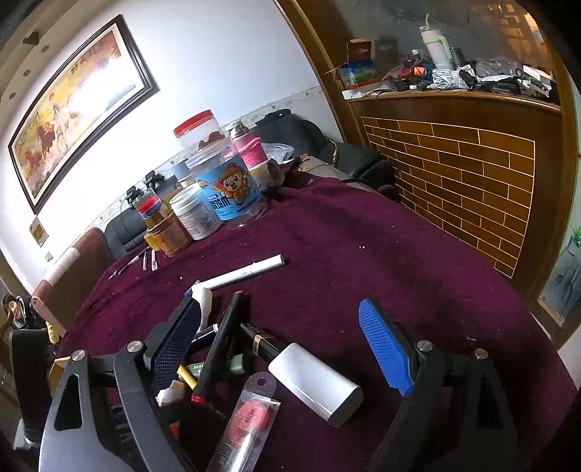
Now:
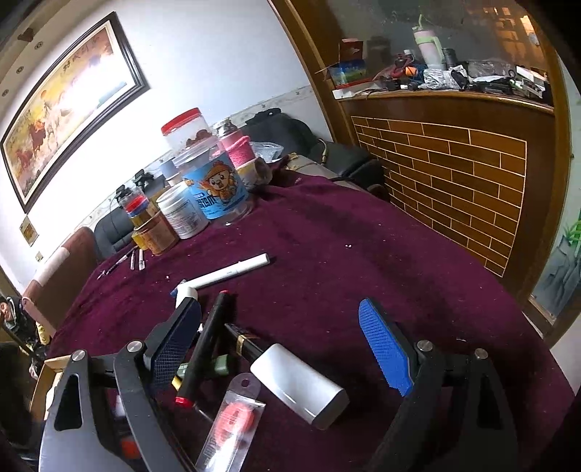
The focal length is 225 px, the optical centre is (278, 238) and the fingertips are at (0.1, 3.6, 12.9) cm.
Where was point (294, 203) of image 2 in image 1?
[306, 205]
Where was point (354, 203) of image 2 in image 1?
[365, 205]
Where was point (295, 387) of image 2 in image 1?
[312, 385]
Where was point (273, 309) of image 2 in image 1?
[286, 310]
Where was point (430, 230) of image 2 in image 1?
[440, 230]
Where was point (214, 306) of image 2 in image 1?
[229, 306]
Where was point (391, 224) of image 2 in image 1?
[400, 226]
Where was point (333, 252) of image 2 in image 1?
[344, 254]
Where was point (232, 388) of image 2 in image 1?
[248, 387]
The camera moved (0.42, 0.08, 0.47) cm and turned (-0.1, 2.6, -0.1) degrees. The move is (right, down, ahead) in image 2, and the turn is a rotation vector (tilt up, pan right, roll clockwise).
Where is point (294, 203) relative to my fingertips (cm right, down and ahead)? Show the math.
In image 1: (306, 205)
Lens distortion: small
With the camera's turn undone = (306, 205) rotated by (0.1, -2.6, 0.1) degrees = (296, 205)
Parallax in x = 296 - 294 = 2 px, too small to triangulate
Depth ≈ 35.0 cm
Right of the camera = (x - centre x) × depth / focal length = (294 - 278) × 35.0 / 225 = 2.5 cm
Down from the camera = (y - centre y) × depth / focal length = (203 - 238) × 35.0 / 225 = -5.4 cm
From the fingertips = (right, down, depth) - fingertips = (2.5, -5.4, 35.0) - (0.1, 3.6, 12.9) = (2.4, -9.0, 22.1) cm
Between the fingers? no
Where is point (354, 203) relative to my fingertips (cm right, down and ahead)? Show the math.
In image 1: (365, 205)
Lens distortion: small
With the camera's turn undone = (365, 205) rotated by (0.1, -2.6, 0.1) degrees = (354, 205)
Parallax in y = 205 - 203 = 2 px, too small to triangulate
Depth ≈ 26.6 cm
Right of the camera ≈ 9.4 cm
Down from the camera ≈ -4.3 cm
From the fingertips = (right, down, depth) - fingertips = (9.4, -4.3, 26.6) - (0.1, 3.6, 12.9) = (9.3, -7.9, 13.7) cm
Between the fingers? no
